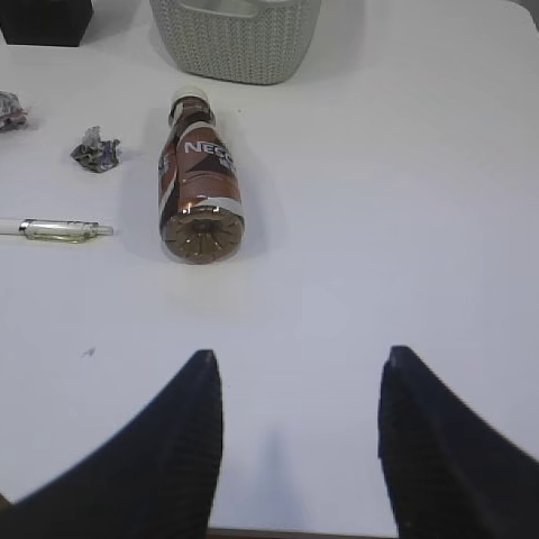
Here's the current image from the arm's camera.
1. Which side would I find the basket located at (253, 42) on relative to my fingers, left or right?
Left.
